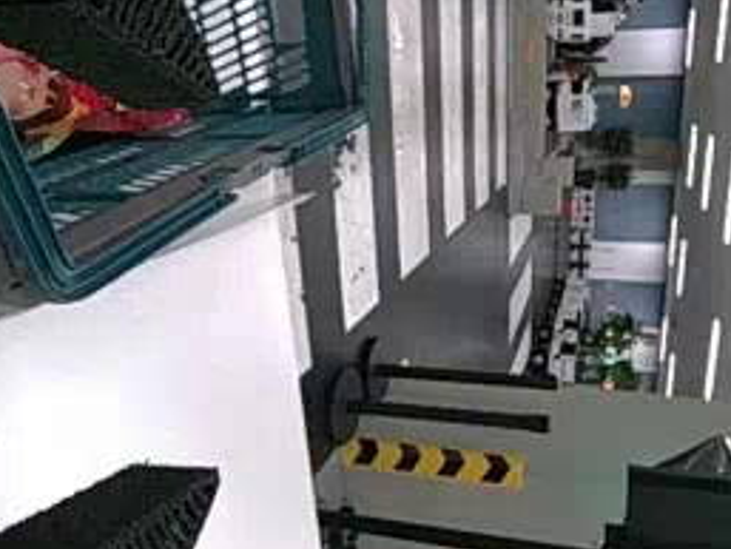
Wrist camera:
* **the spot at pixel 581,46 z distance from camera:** 947 centimetres
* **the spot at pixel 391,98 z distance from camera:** 305 centimetres
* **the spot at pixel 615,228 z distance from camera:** 1395 centimetres
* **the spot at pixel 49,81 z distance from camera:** 31 centimetres
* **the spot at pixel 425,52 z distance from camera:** 352 centimetres
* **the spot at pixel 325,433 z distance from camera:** 257 centimetres
